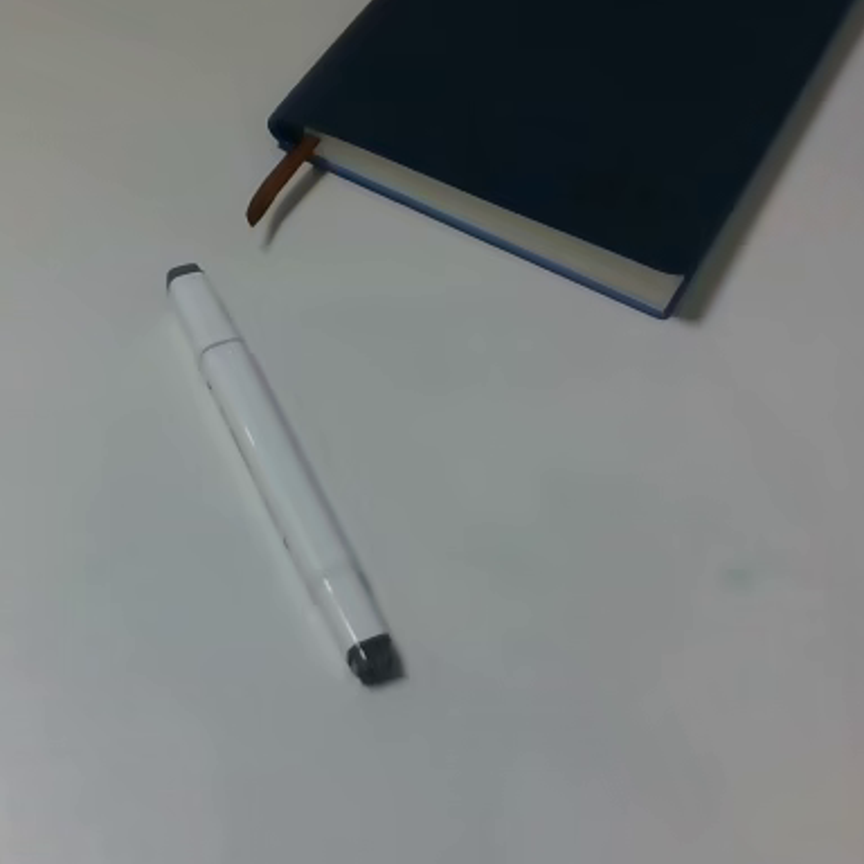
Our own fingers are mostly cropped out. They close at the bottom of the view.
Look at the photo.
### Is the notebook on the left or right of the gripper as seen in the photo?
It's right for the notebook.

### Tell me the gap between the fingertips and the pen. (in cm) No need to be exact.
I estimate 29 centimetres.

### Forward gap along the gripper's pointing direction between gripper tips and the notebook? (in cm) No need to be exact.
About 40 centimetres along the axis.

